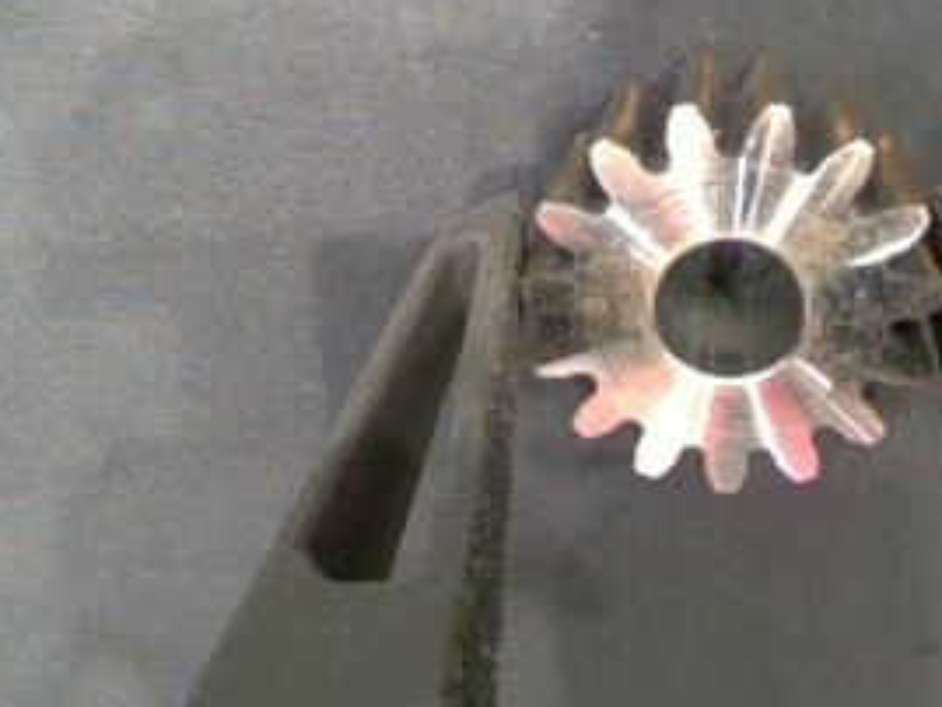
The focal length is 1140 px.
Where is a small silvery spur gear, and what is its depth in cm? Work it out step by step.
Location: (730, 288)
Edges: (565, 168), (874, 380)
Apparent size = sqrt((874 - 565)^2 + (380 - 168)^2) = 375 px
Actual size ≈ 3.8 cm
Depth = focal length * actual size / apparent size = 1140 * 3.8 / 375 = 11.6 cm
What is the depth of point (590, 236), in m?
0.114
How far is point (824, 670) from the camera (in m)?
0.160
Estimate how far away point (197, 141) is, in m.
0.137
